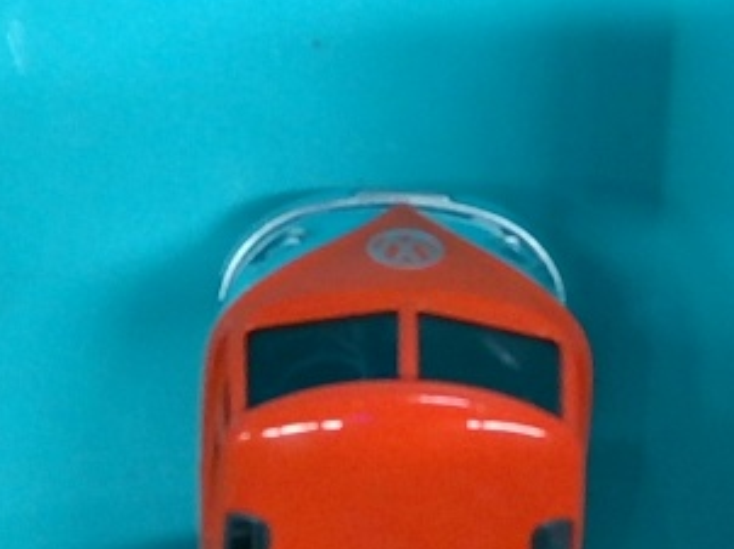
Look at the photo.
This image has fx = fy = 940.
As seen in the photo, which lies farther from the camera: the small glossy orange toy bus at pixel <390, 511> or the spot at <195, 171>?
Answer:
the spot at <195, 171>
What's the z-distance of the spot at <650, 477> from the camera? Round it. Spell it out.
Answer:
sixteen centimetres
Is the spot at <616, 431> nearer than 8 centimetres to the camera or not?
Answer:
no
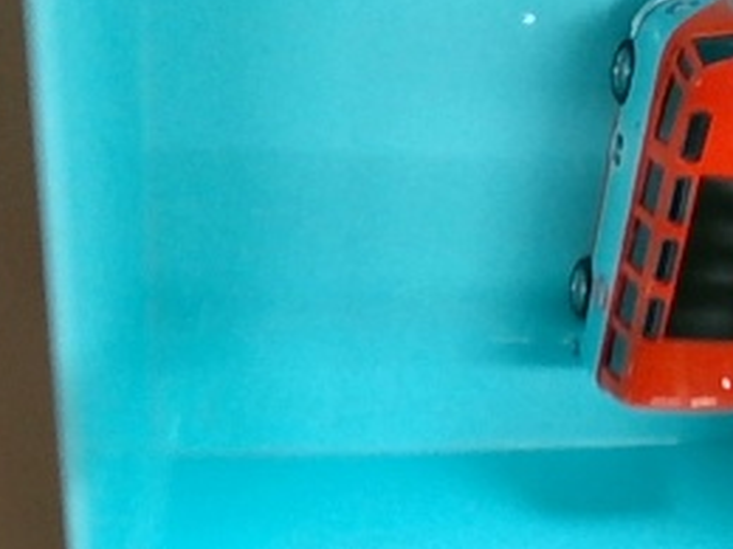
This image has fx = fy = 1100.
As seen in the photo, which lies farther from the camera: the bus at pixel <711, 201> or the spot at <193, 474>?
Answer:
the spot at <193, 474>
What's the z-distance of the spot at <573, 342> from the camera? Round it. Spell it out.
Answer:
thirty-six centimetres
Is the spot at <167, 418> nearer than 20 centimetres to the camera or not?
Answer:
no
